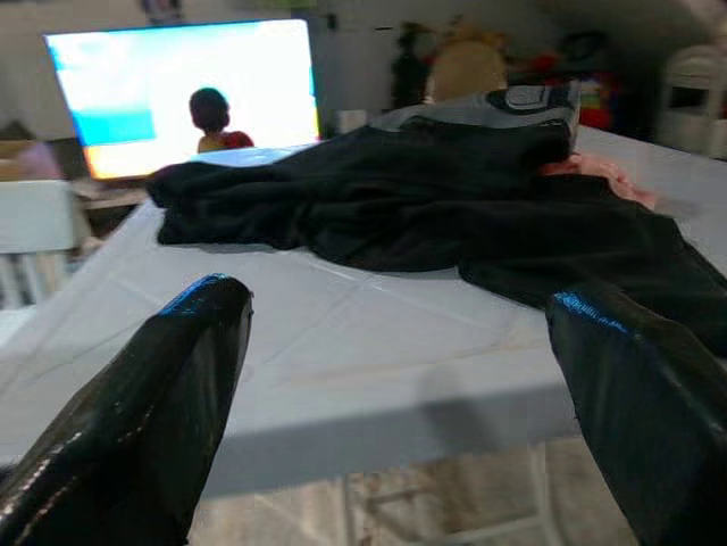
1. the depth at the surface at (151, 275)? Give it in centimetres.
Roughly 35.3 cm
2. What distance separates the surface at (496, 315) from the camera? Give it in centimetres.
Roughly 27.2 cm
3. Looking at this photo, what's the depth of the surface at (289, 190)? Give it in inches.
Roughly 15.3 in
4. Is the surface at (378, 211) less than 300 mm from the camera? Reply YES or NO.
NO
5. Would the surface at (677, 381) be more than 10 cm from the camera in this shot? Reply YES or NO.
NO
